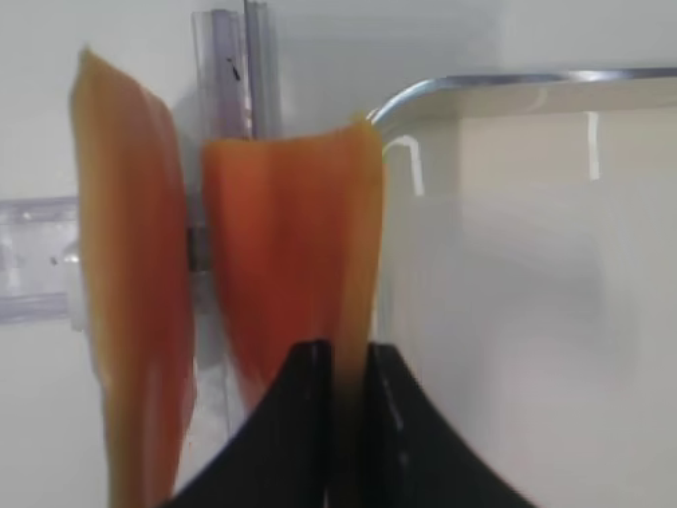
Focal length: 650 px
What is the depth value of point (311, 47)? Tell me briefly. 19.1 cm.
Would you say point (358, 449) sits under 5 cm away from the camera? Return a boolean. false
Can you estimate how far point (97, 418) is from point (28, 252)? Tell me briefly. It comes to 5.4 cm.
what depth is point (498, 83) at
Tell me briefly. It's about 17.9 cm away.
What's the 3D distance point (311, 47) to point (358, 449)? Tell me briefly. Looks like 12.6 cm.
